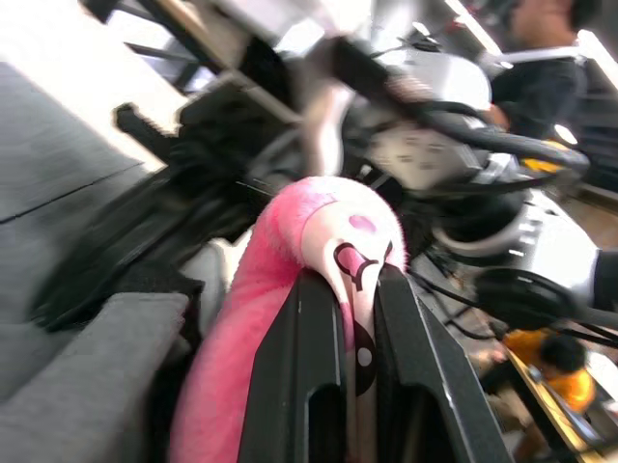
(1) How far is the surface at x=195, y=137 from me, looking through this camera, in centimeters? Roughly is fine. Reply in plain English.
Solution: From where the picture was taken, the surface at x=195, y=137 is about 14 centimeters away.
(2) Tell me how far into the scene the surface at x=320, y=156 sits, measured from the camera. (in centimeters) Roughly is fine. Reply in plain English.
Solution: Measured from the camera, the surface at x=320, y=156 is 17 centimeters away.
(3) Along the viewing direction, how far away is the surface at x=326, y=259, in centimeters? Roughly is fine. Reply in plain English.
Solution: The estimated depth of the surface at x=326, y=259 from the camera is 8 centimeters.
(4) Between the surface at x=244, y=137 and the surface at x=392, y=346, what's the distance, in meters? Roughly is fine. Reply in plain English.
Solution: The real-world distance between the surface at x=244, y=137 and the surface at x=392, y=346 is approximately 0.11 meters.
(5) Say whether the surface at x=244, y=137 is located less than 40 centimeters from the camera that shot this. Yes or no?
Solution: Yes.
